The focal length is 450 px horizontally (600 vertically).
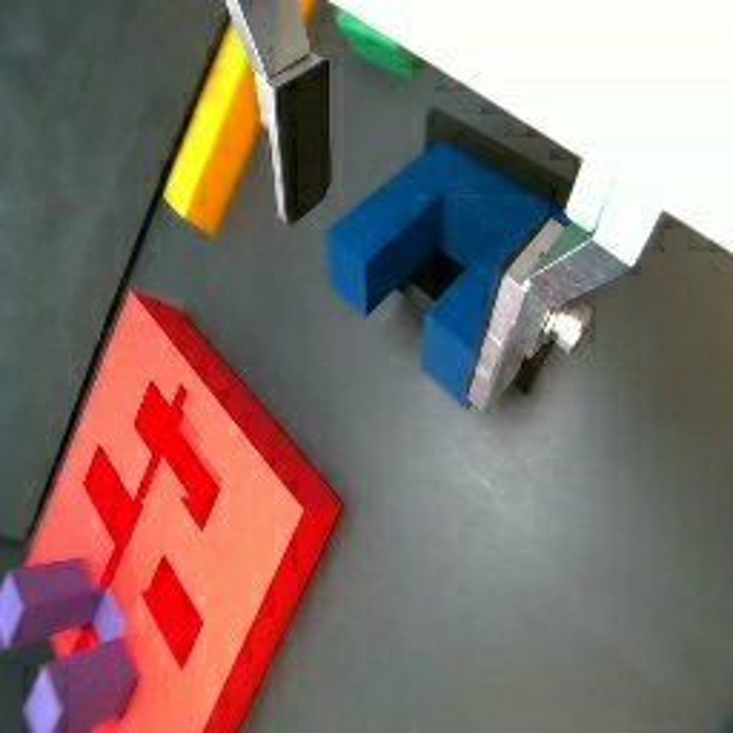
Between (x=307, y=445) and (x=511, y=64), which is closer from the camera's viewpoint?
(x=511, y=64)

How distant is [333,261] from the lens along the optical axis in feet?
0.828

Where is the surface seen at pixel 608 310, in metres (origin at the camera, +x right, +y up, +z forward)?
(0.146, 0.026, 0.259)

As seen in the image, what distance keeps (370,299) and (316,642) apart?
198mm

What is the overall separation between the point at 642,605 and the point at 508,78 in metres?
0.244

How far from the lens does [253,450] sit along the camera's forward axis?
30.4cm

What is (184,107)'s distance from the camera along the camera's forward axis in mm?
450

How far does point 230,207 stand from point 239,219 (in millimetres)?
15

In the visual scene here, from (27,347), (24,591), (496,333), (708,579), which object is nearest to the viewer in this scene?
(496,333)

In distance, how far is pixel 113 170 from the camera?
44.8cm

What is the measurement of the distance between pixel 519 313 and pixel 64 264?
19.37 inches

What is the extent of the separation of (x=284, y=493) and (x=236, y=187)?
0.237 metres

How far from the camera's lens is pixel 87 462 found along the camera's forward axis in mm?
391

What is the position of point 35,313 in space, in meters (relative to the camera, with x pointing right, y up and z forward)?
(-0.334, 0.044, 0.460)

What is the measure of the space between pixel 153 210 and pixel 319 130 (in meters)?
0.379

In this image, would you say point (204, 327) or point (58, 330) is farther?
point (58, 330)

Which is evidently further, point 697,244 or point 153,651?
point 153,651

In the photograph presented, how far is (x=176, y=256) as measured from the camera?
0.447 meters

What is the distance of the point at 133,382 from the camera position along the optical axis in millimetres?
372

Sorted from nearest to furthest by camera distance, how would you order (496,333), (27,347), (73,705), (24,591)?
(496,333), (73,705), (24,591), (27,347)

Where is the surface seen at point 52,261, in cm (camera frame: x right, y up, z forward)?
(-31.2, 8.3, 45.4)

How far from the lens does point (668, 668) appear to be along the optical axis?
22.8 cm

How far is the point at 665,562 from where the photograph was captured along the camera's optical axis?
23.3 cm
